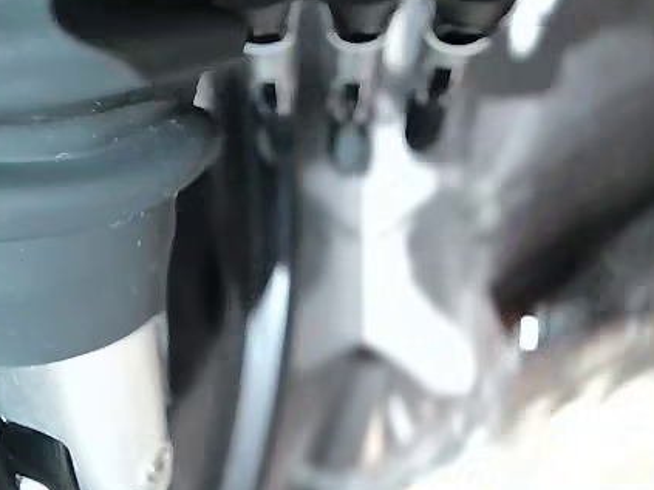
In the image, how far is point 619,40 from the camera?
17.2cm

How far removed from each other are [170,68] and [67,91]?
0.034ft

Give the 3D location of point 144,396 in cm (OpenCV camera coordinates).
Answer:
(-2.8, 2.3, 7.1)

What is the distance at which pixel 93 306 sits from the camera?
0.06 metres

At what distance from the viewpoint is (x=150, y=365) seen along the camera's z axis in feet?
0.23

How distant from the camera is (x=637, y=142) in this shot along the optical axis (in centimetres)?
17.8

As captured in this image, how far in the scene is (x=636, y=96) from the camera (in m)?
0.18

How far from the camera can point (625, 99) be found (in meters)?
0.18

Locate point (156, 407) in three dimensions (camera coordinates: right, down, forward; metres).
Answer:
(-0.027, 0.026, 0.075)

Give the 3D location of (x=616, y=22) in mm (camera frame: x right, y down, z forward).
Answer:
(91, -70, 171)

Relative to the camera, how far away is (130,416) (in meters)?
0.07

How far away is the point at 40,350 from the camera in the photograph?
60 millimetres

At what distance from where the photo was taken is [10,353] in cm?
5.9

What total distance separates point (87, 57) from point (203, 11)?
0.051ft
